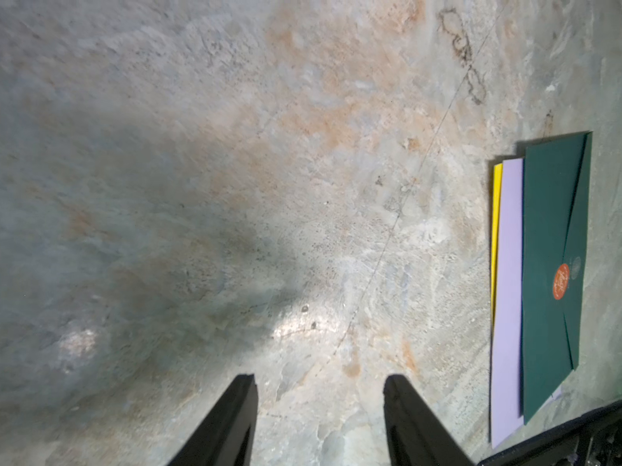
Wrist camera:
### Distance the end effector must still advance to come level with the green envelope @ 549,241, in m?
0.131 metres.

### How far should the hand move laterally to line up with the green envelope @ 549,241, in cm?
Right: 19.2 centimetres.

